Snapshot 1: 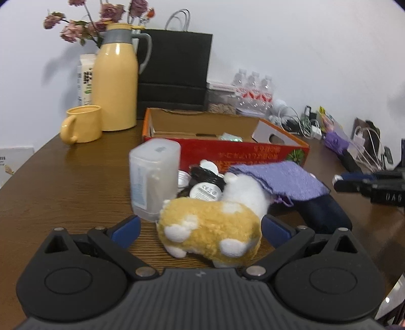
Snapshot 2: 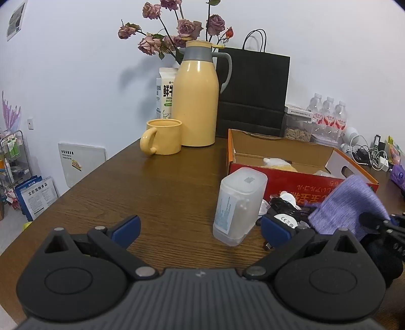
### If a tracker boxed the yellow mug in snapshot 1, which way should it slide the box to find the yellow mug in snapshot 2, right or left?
right

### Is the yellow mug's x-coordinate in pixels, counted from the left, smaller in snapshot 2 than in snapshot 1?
no

